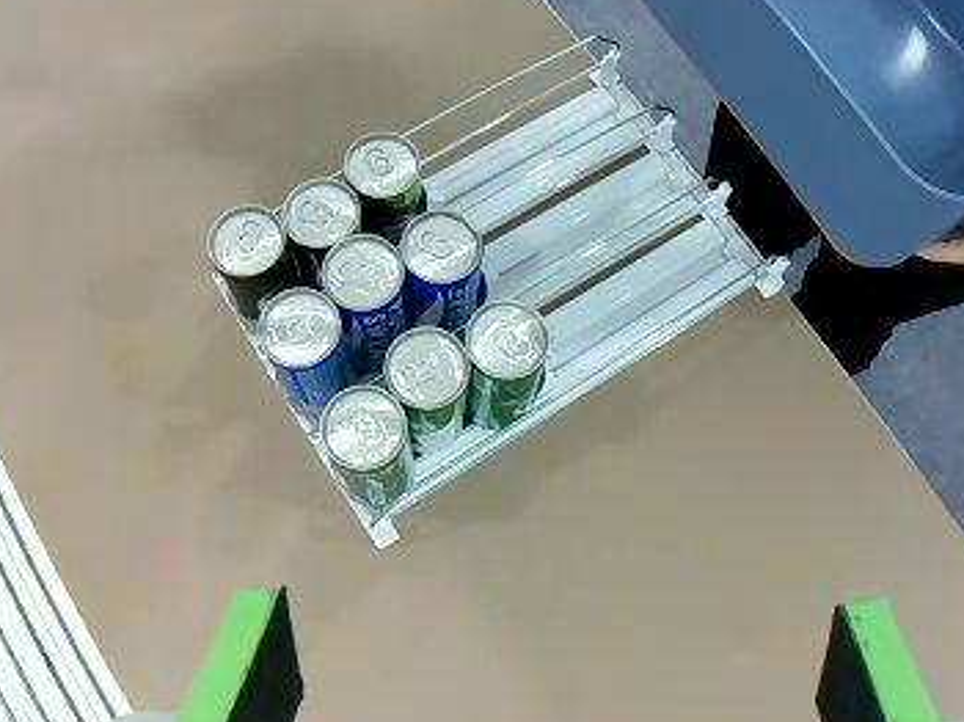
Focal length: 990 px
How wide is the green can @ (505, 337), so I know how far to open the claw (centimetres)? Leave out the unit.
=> 4.3
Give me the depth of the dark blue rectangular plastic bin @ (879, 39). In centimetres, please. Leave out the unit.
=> 61.0
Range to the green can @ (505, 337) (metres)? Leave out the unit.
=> 0.604
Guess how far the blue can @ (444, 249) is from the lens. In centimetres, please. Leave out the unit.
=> 61.8
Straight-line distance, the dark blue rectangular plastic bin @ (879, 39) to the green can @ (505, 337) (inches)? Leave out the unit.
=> 12.4
